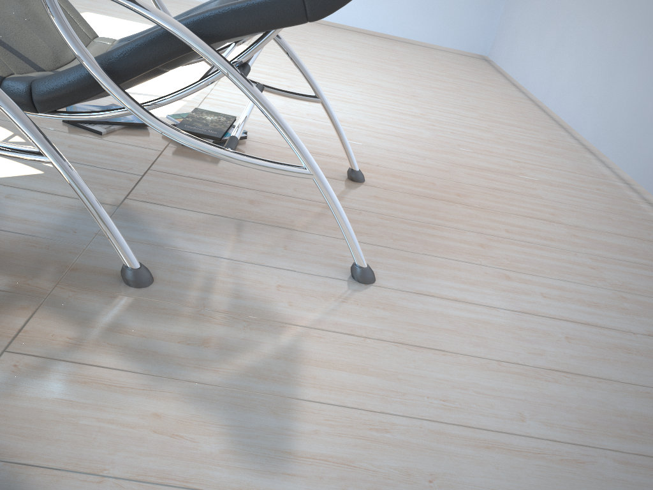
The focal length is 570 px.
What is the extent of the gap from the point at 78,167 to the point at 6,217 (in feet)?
1.33

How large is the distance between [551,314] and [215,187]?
119 centimetres

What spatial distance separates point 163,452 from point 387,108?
109 inches

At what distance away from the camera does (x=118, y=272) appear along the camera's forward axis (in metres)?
1.46

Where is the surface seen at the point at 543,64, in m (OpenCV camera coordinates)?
(1.73, -1.44, 4.50)

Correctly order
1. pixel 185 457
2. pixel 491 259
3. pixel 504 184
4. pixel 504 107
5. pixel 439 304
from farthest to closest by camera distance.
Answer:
pixel 504 107 > pixel 504 184 > pixel 491 259 > pixel 439 304 > pixel 185 457

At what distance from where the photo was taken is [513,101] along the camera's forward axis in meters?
4.40

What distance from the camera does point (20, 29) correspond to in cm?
169

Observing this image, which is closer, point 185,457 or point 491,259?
point 185,457

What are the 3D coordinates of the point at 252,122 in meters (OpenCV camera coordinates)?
(-0.35, -0.58, 2.70)

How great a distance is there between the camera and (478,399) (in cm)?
131

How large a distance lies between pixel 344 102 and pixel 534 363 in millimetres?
2254

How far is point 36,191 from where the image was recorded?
5.66ft

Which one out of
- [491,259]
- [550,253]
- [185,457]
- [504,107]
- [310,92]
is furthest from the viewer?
[504,107]

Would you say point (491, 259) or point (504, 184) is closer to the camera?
point (491, 259)

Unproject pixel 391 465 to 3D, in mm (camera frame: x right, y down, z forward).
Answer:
(125, 427, 1096)

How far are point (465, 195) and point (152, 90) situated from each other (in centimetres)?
162

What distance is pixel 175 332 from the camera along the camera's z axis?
4.27 ft

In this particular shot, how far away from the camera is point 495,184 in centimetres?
264

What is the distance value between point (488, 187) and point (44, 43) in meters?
1.85

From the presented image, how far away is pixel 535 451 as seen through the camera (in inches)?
47.5

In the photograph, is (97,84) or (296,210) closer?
(97,84)

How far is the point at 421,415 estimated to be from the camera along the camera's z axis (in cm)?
123
